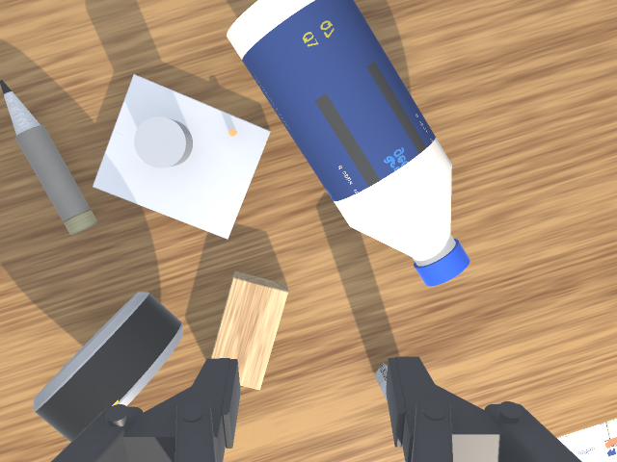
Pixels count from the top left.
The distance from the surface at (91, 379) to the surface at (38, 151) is 0.14 meters.
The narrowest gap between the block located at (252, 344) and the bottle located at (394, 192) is 0.06 meters.
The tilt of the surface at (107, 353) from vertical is 62 degrees.
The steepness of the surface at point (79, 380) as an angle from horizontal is 4 degrees.
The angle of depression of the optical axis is 81 degrees.
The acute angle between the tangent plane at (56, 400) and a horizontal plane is 19 degrees.
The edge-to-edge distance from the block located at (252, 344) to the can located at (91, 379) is 0.02 meters.
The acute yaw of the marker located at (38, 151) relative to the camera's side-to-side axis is 64 degrees.
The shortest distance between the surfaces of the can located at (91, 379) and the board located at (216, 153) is 0.05 meters.
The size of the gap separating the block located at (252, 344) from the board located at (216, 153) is 0.02 meters.
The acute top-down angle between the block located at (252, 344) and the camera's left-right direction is 74 degrees.
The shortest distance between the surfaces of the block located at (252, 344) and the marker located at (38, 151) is 0.09 meters.
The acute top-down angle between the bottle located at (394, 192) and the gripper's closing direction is 57 degrees.
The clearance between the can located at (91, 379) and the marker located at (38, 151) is 0.05 meters.
